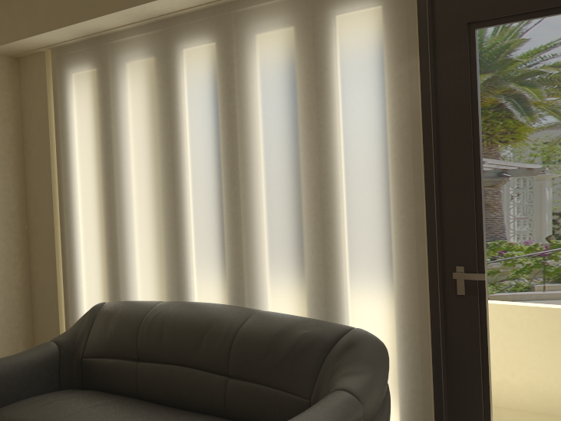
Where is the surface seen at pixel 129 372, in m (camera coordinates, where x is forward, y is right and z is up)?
(3.82, -0.83, -0.89)

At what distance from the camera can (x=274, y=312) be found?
3.48 metres

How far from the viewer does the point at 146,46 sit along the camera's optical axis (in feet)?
14.0

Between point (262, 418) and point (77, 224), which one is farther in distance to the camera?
point (77, 224)

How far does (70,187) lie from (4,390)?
1514 mm

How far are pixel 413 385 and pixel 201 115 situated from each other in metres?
1.93

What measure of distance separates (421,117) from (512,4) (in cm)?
62

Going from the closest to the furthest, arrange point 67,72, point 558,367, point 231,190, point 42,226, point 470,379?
point 558,367 → point 470,379 → point 231,190 → point 67,72 → point 42,226

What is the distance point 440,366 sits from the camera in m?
3.15

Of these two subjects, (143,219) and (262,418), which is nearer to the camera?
(262,418)

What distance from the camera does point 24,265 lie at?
5.20 m

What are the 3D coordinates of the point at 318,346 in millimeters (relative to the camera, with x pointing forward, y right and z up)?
(3153, 178, -626)

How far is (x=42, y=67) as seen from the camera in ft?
16.4

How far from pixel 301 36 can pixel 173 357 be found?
5.94 feet

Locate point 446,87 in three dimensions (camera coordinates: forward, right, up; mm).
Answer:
(3074, 759, 560)

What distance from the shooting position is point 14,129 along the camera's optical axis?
203 inches

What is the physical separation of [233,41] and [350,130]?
3.07 feet

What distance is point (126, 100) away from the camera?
441 centimetres

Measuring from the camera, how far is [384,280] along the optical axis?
3289mm

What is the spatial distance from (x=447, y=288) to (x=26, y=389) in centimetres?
244

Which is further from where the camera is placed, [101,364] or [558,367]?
[101,364]

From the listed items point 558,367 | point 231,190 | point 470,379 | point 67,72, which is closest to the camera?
point 558,367

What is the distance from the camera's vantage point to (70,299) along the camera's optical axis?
4.90 m
